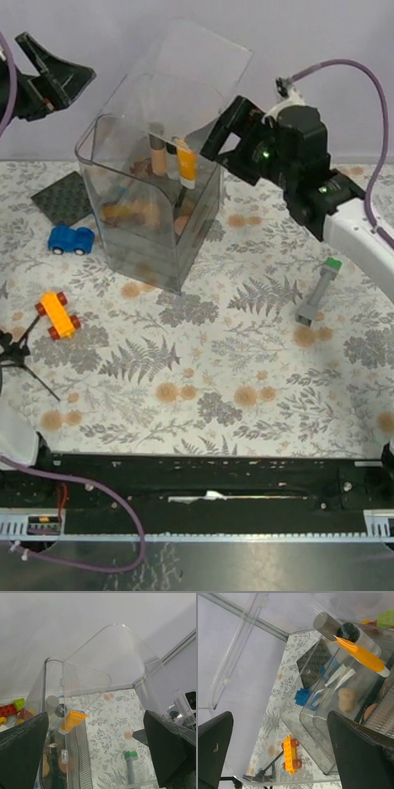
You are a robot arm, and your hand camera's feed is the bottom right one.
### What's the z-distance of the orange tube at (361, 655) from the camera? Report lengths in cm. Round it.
24cm

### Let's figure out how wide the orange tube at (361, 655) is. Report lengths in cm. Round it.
2cm

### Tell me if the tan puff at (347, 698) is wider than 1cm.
Yes

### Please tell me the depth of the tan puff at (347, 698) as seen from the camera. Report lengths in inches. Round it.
14in

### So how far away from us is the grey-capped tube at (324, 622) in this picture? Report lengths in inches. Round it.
11in

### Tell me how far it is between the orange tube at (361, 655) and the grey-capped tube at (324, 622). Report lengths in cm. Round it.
8cm

